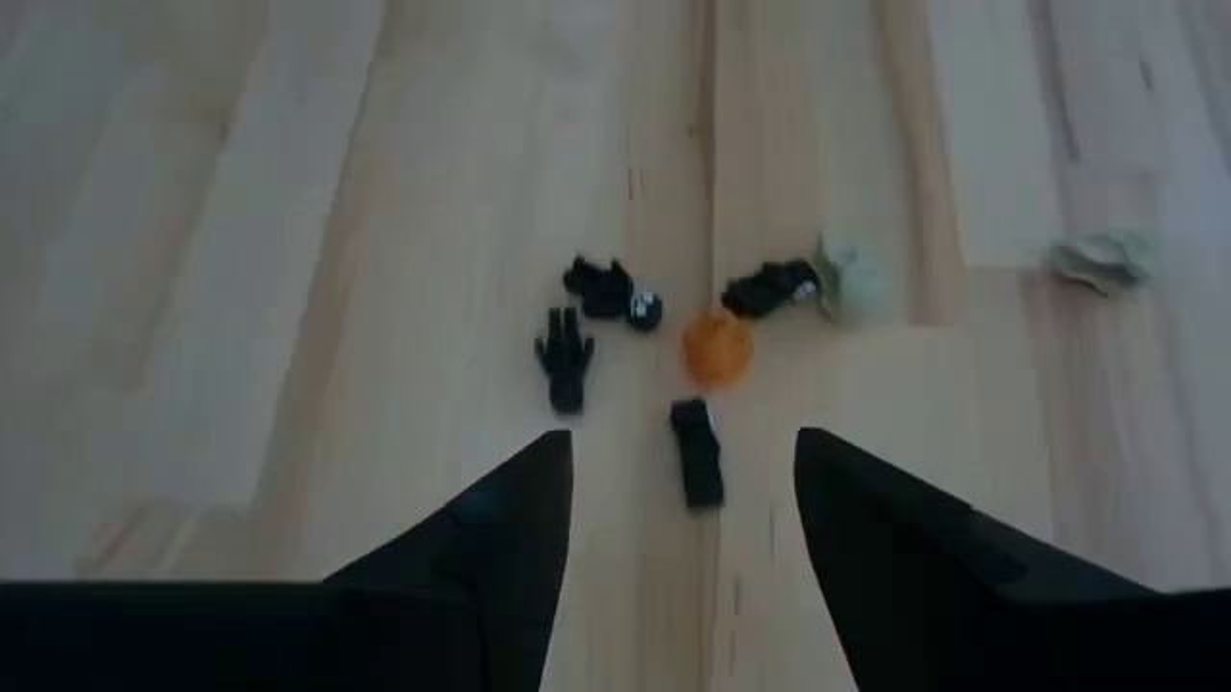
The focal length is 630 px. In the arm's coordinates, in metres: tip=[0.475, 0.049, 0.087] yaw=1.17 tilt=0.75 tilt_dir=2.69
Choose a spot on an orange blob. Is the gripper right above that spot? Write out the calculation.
Orange blob: at (720, 333)
Going straight down, the gripper lands at: (637, 522)
Error right in the image ≈ 0.026 m
Error up in the image ≈ 0.058 m
Image right, in the arm's axes = (cos(yaw), sin(yaw)) = (cos(1.17), sin(1.17)) = (0.390, 0.921)
Image up, in the arm's axes = (-sin(yaw), cos(yaw)) = (-0.921, 0.390)
Move = error right × image right + error up × image up = 0.026 × (0.390, 0.921) + 0.058 × (-0.921, 0.390) = (-0.043, 0.047) m
Goal = tip + move = (0.475, 0.049) + (-0.043, 0.047) = (0.432, 0.096) m
Length of the move = √((-0.043)² + 0.047²) = 0.064 m
Lined up (within 0.02 m)? 0.064 ≥ 0.02, so no
